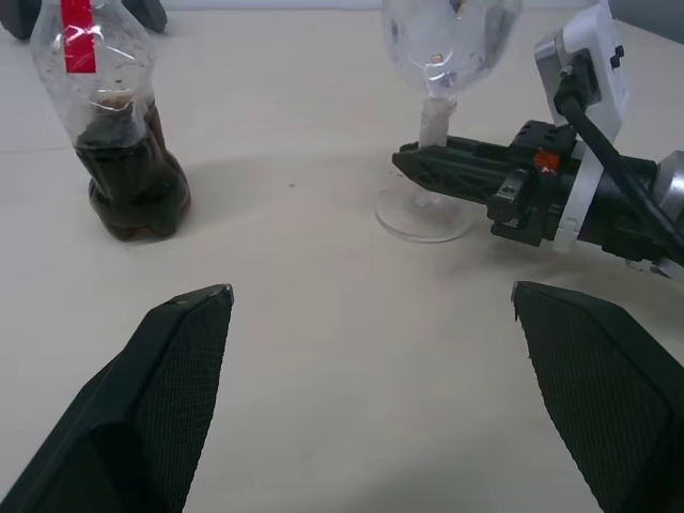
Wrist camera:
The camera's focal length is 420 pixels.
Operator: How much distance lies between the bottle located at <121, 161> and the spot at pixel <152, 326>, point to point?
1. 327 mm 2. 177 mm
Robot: 2
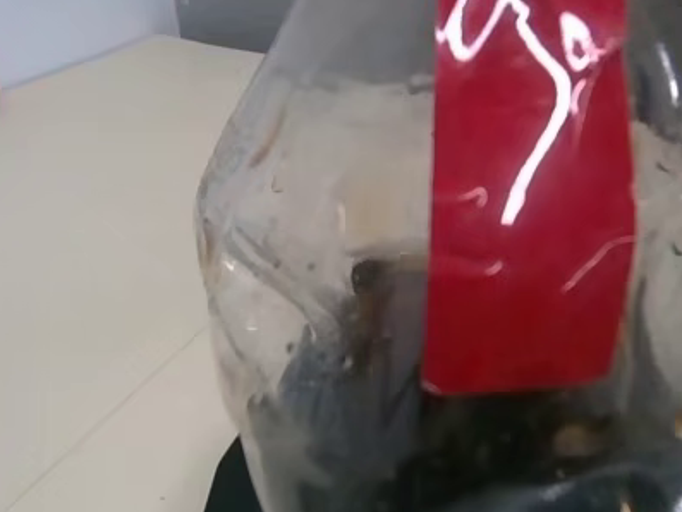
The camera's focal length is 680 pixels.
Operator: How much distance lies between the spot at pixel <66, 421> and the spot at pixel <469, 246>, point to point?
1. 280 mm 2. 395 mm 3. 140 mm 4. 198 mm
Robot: 1
